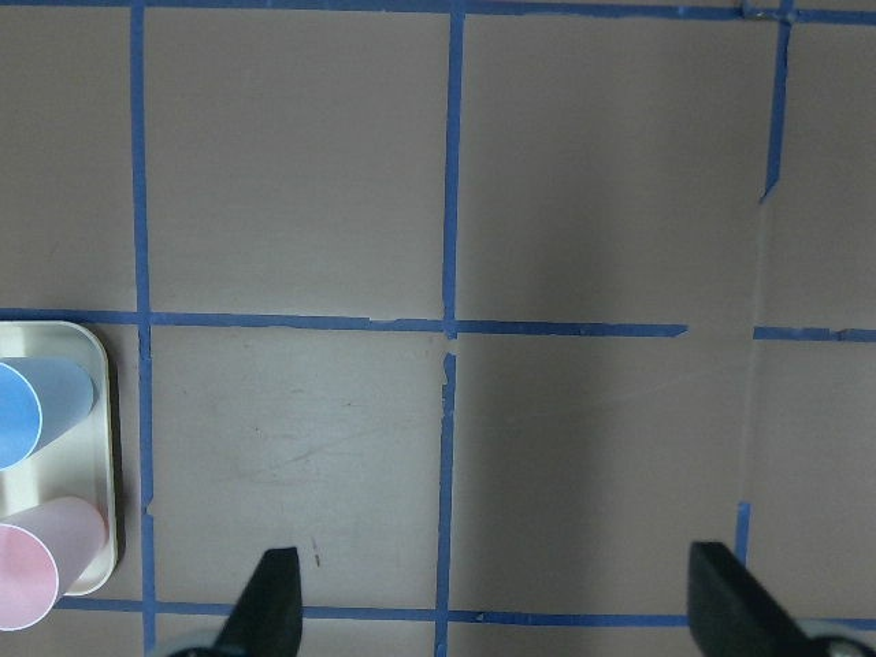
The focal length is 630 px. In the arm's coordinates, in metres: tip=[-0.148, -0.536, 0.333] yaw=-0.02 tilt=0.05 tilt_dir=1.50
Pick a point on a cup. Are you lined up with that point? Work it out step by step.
Cup: at (49, 541)
Going straight down, the gripper lands at: (460, 377)
Error right in the picture: about -0.286 m
Error up in the picture: about -0.098 m
Picture right, in the arm's axes = (cos(yaw), sin(yaw)) = (cos(-0.02), sin(-0.02)) = (1.000, -0.020)
Picture up, in the arm's axes = (-sin(yaw), cos(yaw)) = (0.020, 1.000)
Move = error right * picture right + error up * picture up = -0.286 * (1.000, -0.020) + (-0.098) * (0.020, 1.000) = (-0.288, -0.092) m
New position = tip + move = (-0.148, -0.536) + (-0.288, -0.092) = (-0.436, -0.628) m
Distance to move = sqrt((-0.288)^2 + (-0.092)^2) = 0.302 m
Lined up (within 0.02 m)? 0.302 >= 0.02, so no
